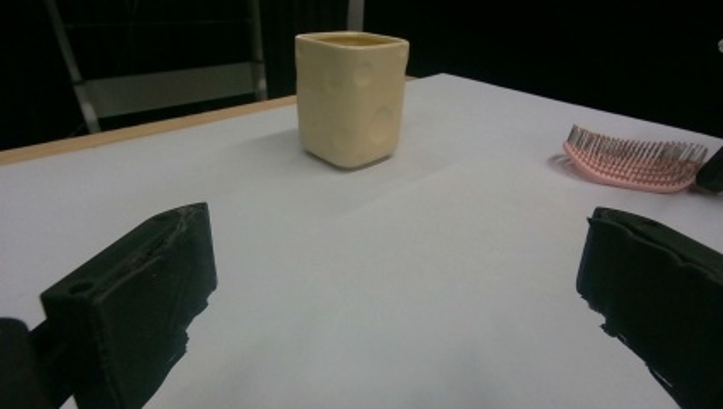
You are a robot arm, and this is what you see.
> Tell me the width of the cup in the real world.
0.098 meters
> Please identify which of the cup and the pink brush is nearest the camera.
the cup
